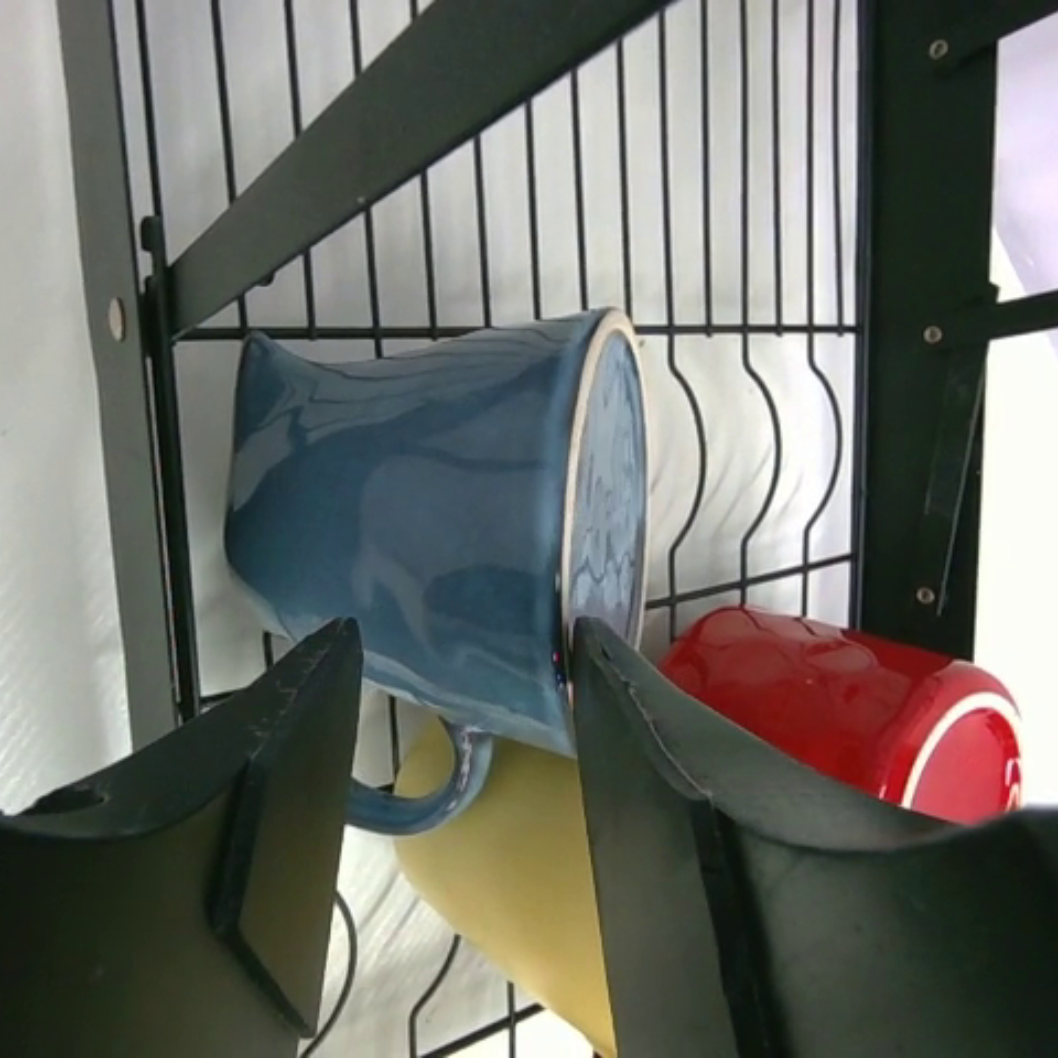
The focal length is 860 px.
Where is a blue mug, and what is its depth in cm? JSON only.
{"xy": [441, 494], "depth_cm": 14.8}
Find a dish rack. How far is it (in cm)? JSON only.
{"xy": [757, 175], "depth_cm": 31.7}
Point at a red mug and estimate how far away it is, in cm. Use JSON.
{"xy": [913, 726], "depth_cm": 22.3}
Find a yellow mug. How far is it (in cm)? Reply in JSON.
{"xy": [505, 869], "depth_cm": 19.5}
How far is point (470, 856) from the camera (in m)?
0.204
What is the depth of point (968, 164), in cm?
28.4
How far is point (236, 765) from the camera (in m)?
0.084
